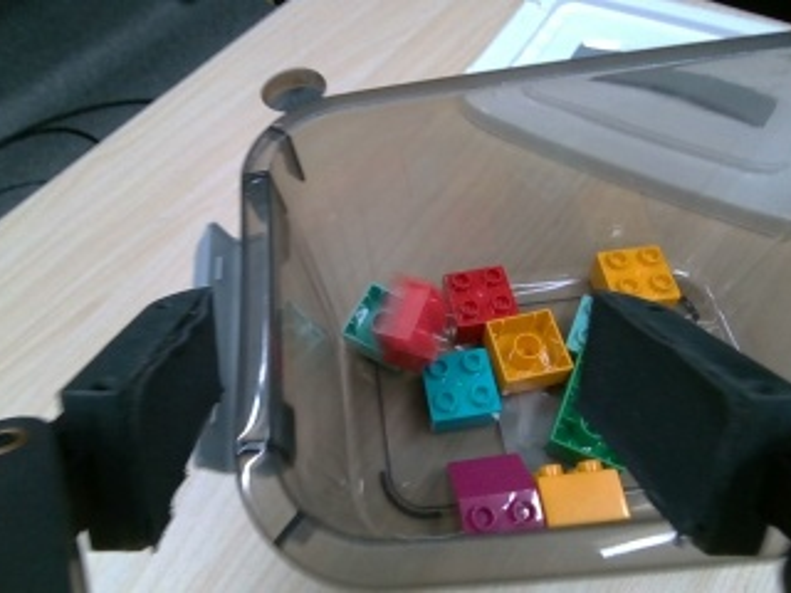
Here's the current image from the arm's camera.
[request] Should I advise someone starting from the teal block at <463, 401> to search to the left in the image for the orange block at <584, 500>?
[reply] no
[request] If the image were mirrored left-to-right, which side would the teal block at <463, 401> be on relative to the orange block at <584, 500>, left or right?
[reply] right
